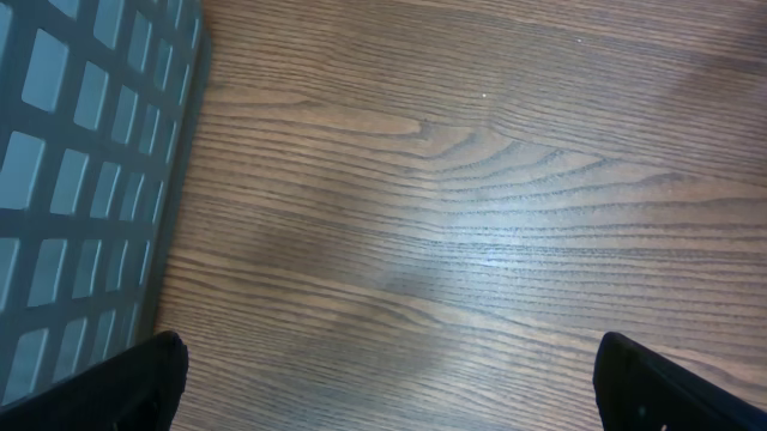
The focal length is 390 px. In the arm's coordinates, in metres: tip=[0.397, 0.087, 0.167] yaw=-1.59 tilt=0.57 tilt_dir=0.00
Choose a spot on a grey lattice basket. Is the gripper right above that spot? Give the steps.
Grey lattice basket: at (104, 59)
Going straight down, the gripper lands at: (387, 295)
Error right in the picture ≈ -0.120 m
Error up in the picture ≈ 0.107 m
Picture right, in the arm's axes = (cos(yaw), sin(yaw)) = (cos(-1.59), sin(-1.59)) = (-0.019, -1.000)
Picture up, in the arm's axes = (-sin(yaw), cos(yaw)) = (1.000, -0.019)
Move = error right · picture right + error up · picture up = -0.120 · (-0.019, -1.000) + 0.107 · (1.000, -0.019) = (0.109, 0.118) m
Goal = tip + move = (0.397, 0.087) + (0.109, 0.118) = (0.506, 0.205) m
Length of the move = √(0.109² + 0.118²) = 0.161 m
Lined up (within 0.02 m)? 0.161 ≥ 0.02, so no
